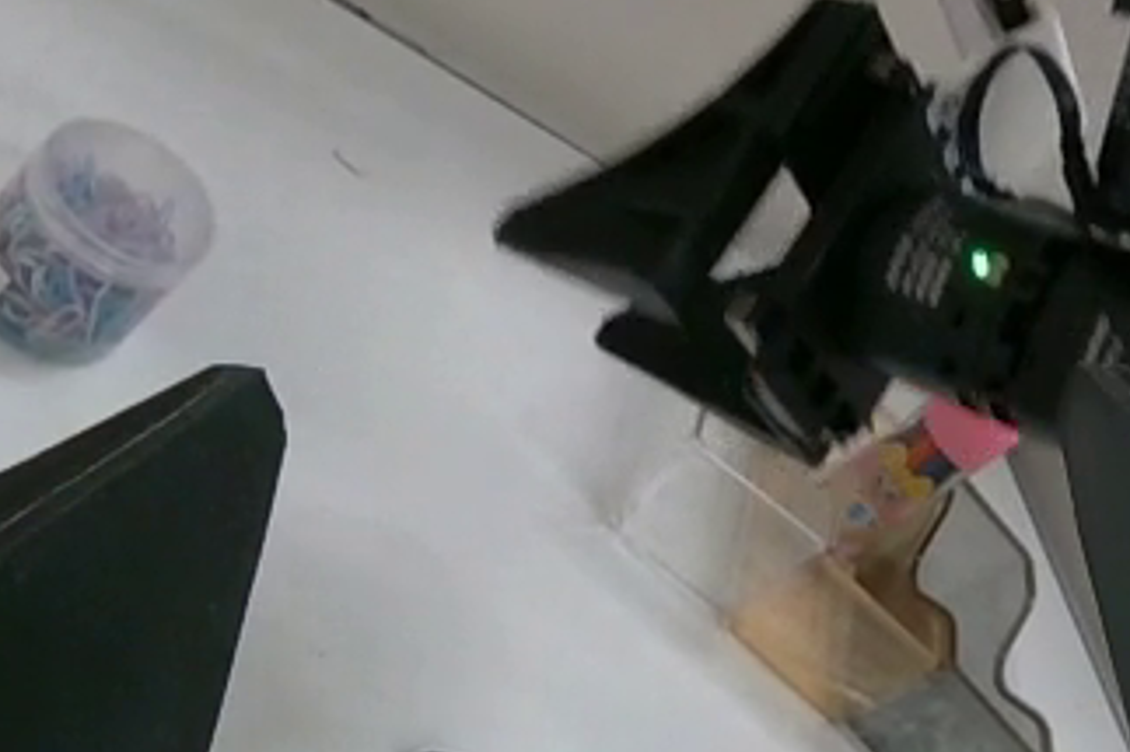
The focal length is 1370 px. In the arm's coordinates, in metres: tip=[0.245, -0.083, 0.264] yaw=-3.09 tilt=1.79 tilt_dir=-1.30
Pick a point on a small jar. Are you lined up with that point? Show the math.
Small jar: pixel (99, 225)
Spot straight below the gripper: below the picture
Error right in the picture ≈ -0.040 m
Error up in the picture ≈ 0.239 m
Picture right, in the arm's axes = (cos(yaw), sin(yaw)) = (cos(-3.09), sin(-3.09)) = (-0.999, -0.052)
Picture up, in the arm's axes = (-sin(yaw), cos(yaw)) = (0.052, -0.999)
Move = error right × picture right + error up × picture up = -0.040 × (-0.999, -0.052) + 0.239 × (0.052, -0.999) = (0.052, -0.237) m
Target = tip + move = (0.245, -0.083) + (0.052, -0.237) = (0.297, -0.320) m
Length of the move = √(0.052² + (-0.237)²) = 0.243 m
Lined up (within 0.02 m)? 0.243 ≥ 0.02, so no
